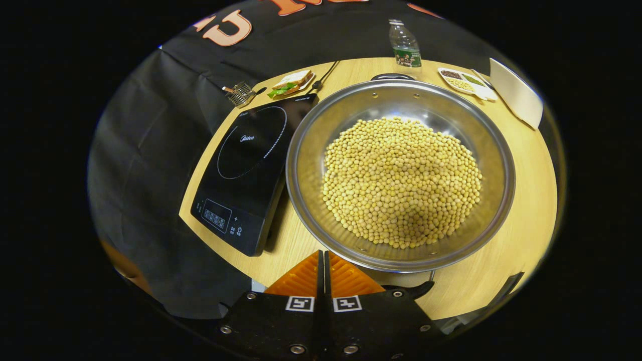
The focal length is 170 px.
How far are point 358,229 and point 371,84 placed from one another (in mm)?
207

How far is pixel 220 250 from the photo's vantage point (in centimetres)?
23.5

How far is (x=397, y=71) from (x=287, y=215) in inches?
18.85

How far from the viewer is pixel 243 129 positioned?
11.60 inches

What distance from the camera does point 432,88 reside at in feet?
0.427

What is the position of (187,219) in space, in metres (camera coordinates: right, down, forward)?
(-0.375, 0.110, 0.321)

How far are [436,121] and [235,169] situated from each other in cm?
32.1

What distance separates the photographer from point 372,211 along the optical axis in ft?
0.547

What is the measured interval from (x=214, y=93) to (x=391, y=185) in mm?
908

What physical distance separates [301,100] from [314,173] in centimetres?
18.0

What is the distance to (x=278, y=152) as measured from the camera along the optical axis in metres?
0.224

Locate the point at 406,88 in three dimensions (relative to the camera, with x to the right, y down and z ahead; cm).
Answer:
(11.0, -14.1, 15.3)

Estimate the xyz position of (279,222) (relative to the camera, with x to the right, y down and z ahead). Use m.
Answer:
(-0.061, 0.062, 0.220)

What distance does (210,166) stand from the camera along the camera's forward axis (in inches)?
11.21

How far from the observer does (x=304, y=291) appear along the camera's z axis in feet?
0.240

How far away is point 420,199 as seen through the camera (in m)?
0.151

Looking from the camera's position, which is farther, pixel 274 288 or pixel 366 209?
pixel 366 209

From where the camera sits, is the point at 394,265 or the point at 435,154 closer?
the point at 394,265

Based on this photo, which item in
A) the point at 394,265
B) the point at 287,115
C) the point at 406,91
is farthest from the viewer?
the point at 287,115

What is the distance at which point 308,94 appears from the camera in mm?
267

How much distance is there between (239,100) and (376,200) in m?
0.566

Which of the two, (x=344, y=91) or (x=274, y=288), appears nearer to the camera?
(x=274, y=288)

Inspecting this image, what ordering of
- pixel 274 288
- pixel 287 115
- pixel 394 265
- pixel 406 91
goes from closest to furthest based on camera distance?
pixel 274 288
pixel 394 265
pixel 406 91
pixel 287 115
